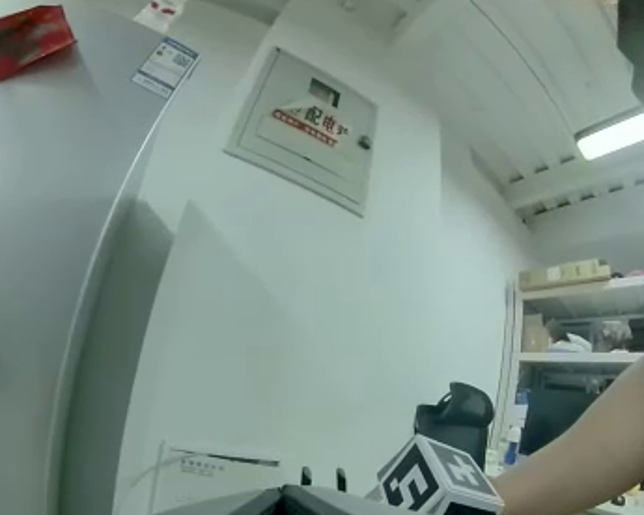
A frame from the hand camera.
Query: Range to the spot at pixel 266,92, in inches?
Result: 36.1
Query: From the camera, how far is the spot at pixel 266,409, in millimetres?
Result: 622
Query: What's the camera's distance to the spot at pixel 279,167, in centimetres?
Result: 85.2
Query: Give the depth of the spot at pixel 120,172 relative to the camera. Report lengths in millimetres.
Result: 329
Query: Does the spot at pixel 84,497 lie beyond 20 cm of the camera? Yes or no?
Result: yes
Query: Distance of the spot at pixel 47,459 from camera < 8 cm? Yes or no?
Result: no
